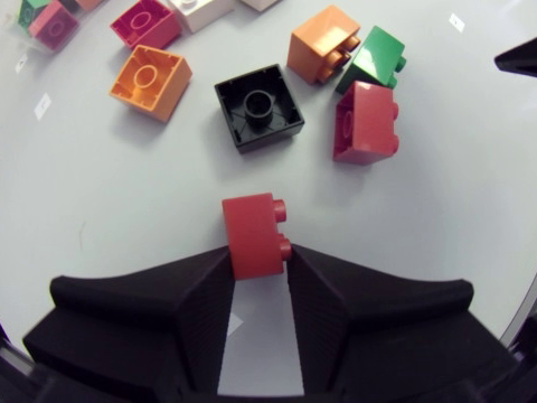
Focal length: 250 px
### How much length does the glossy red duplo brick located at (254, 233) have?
31 millimetres

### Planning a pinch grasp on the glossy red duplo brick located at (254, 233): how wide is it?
19 millimetres

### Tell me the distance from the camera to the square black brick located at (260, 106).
116 millimetres

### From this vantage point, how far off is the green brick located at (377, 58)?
99 millimetres

